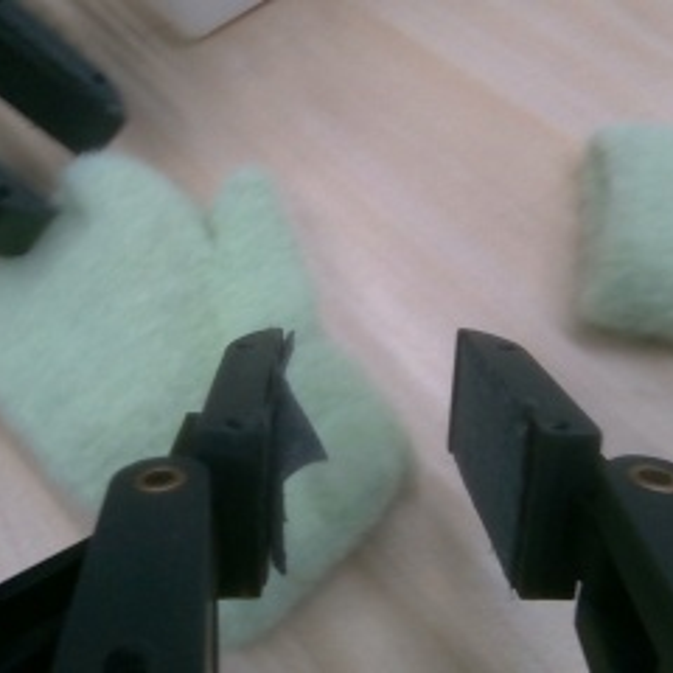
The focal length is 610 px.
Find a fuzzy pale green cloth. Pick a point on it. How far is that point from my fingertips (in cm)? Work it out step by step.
Where the fingertips would meet: at (361, 371), depth ≈ 11.2 cm
Fuzzy pale green cloth: at (96, 321), depth ≈ 13.6 cm
Ahead = object depth − fingertip depth = 13.6 − 11.2 = 2.4 cm
Right of the fingertips ≈ -5.7 cm
Down from the fingertips ≈ -1.0 cm
Straight-line distance = √(ahead² + right² + down²) = √(2.4² + (-5.7)² + (-1.0)²) = 6.3 cm
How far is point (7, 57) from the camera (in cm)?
14.5
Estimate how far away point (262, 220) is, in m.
0.153
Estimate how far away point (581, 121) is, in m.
0.171
